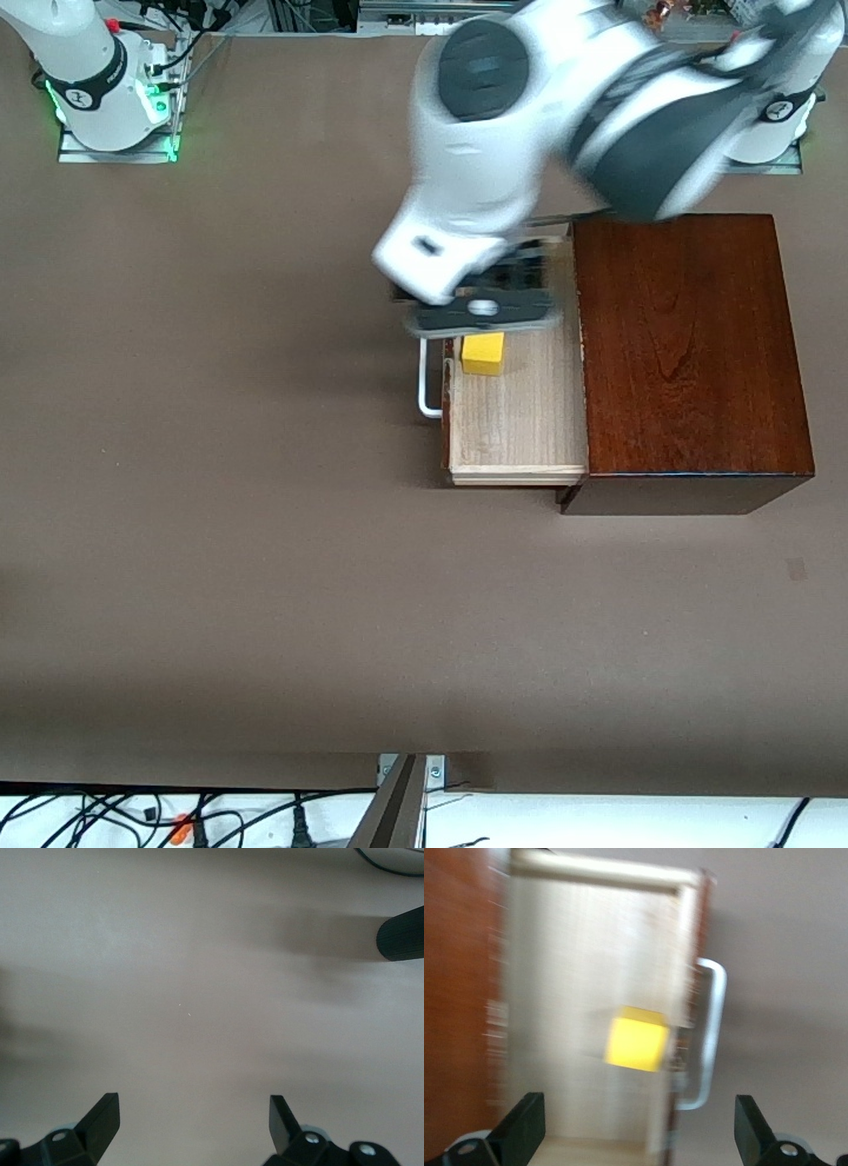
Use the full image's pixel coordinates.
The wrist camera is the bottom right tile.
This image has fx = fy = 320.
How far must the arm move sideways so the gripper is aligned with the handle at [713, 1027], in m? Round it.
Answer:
Right by 0.09 m
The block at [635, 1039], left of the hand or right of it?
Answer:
Left
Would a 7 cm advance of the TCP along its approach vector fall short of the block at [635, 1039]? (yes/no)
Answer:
Yes
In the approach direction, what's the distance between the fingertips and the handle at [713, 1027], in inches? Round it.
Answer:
12 in
